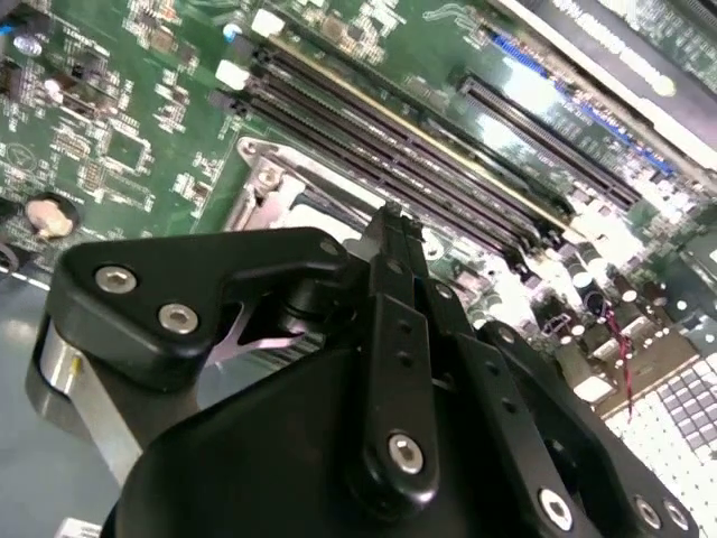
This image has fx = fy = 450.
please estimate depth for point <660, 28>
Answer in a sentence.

That's 15.1 centimetres.

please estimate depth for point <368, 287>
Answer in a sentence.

That's 10.8 centimetres.

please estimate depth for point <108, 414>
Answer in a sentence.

That's 6.7 centimetres.

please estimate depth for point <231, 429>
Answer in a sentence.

That's 6.2 centimetres.

